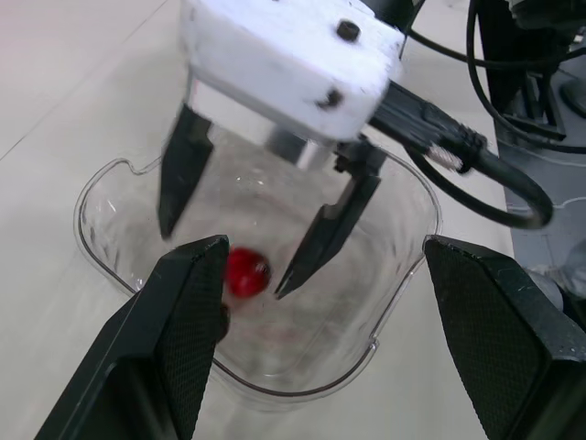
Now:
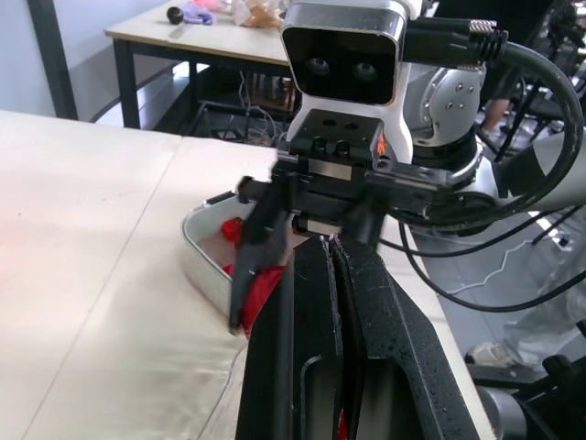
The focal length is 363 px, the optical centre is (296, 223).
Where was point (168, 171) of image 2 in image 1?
out of view
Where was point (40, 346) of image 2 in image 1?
[37, 101]
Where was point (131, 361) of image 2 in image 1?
[122, 131]
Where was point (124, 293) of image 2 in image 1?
[131, 72]
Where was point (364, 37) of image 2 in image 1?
moved
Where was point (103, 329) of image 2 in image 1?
[102, 99]
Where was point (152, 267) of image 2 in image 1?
[166, 54]
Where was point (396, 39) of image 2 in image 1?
moved
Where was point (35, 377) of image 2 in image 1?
[26, 125]
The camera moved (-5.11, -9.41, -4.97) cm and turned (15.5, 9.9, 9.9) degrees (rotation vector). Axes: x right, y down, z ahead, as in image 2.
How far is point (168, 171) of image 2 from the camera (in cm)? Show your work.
Match in image 1: out of view, so can't triangulate
Depth by eye ~ 59.4 cm
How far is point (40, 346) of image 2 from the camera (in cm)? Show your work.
Match in image 1: (37, 101)
Lens distortion: small
Corrected for the turn = (37, 101) rotated by (-15.5, -9.9, -9.9) degrees = (-70, 249)
Shift in x = -70 - 40 = -110 px
Pixels from centre = -70 - 296 = -366 px
Depth = (focal length * move right - pixels from centre * move ahead) / shift = (363 * (-5.11) - (-366) * (-4.97)) / (-110) = (-1854.93 - 1819.02) / (-110) = -3673.95 / (-110) = 33.4 cm
